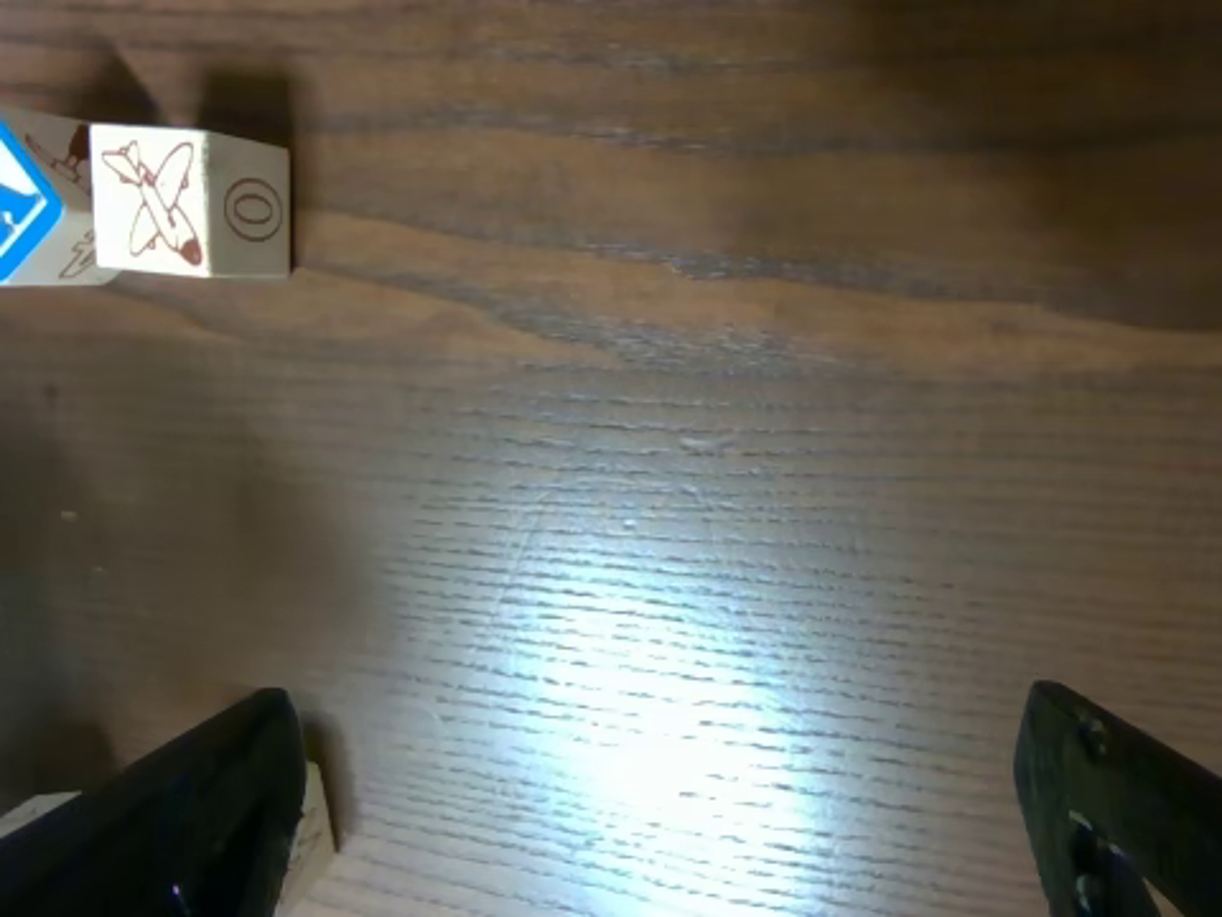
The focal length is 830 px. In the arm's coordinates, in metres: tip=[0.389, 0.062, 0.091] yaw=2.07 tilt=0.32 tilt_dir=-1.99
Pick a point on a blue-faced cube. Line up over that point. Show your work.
Blue-faced cube: pixel (3, 187)
Where the gripper would land: (732, 530)
Gap right in the picture ≈ -0.159 m
Gap up in the picture ≈ 0.078 m
Picture right, in the arm's axes = (cos(yaw), sin(yaw)) = (cos(2.07), sin(2.07)) = (-0.479, 0.878)
Picture up, in the arm's axes = (-sin(yaw), cos(yaw)) = (-0.878, -0.479)
Move = gap right × picture right + gap up × picture up = -0.159 × (-0.479, 0.878) + 0.078 × (-0.878, -0.479) = (0.008, -0.177) m
Target = tip + move = (0.389, 0.062) + (0.008, -0.177) = (0.397, -0.115) m
Distance to move = √(0.008² + (-0.177)²) = 0.177 m
Lined up before the move (within 0.02 m)? 0.177 ≥ 0.02, so no
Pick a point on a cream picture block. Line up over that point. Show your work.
Cream picture block: pixel (189, 187)
Where the gripper would land: (732, 530)
Gap right in the picture ≈ -0.111 m
Gap up in the picture ≈ 0.076 m
Picture right, in the arm's axes = (cos(yaw), sin(yaw)) = (cos(2.07), sin(2.07)) = (-0.479, 0.878)
Picture up, in the arm's axes = (-sin(yaw), cos(yaw)) = (-0.878, -0.479)
Move = gap right × picture right + gap up × picture up = -0.111 × (-0.479, 0.878) + 0.076 × (-0.878, -0.479) = (-0.014, -0.134) m
Target = tip + move = (0.389, 0.062) + (-0.014, -0.134) = (0.375, -0.072) m
Distance to move = √((-0.014)² + (-0.134)²) = 0.135 m
Lined up before the move (within 0.02 m)? 0.135 ≥ 0.02, so no
